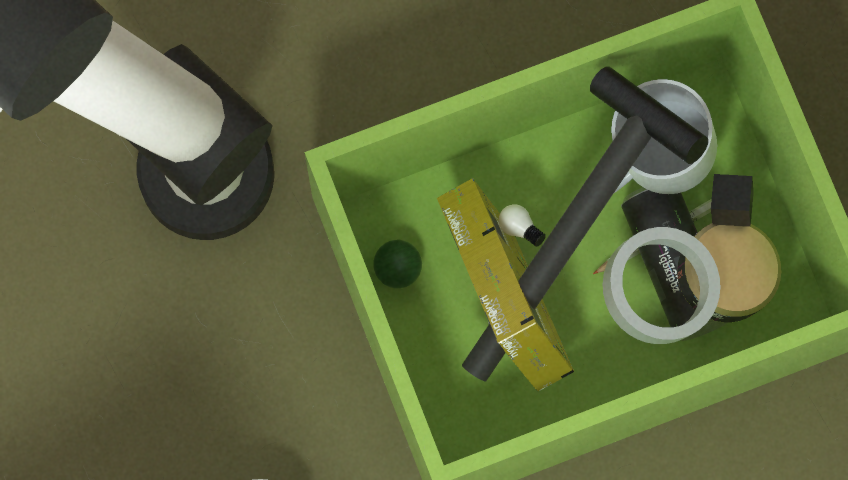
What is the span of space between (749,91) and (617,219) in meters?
0.163

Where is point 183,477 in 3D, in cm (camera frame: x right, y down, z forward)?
(-20.9, 20.7, 267.8)

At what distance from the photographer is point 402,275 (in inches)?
105.27

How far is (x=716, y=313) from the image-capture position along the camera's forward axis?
2.622 metres

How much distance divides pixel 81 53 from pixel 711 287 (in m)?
0.791

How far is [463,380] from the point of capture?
2692 millimetres

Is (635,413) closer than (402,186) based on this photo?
Yes

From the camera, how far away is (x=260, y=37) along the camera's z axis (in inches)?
108.68

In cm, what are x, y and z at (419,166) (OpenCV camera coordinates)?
(-0.4, -6.5, 271.2)

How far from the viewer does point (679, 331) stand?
257.9 centimetres

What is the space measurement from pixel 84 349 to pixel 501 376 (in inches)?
14.44

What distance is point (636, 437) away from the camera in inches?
105.68

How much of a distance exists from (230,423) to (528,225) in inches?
12.44

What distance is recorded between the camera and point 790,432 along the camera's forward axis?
8.809 feet

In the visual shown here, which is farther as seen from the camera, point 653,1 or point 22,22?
point 653,1

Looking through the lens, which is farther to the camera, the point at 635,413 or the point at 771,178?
the point at 771,178

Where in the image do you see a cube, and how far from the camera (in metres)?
[732,200], 2.604 metres

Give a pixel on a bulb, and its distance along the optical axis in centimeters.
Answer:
(520, 224), 263.0 centimeters

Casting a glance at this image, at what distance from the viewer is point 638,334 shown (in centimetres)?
258.1
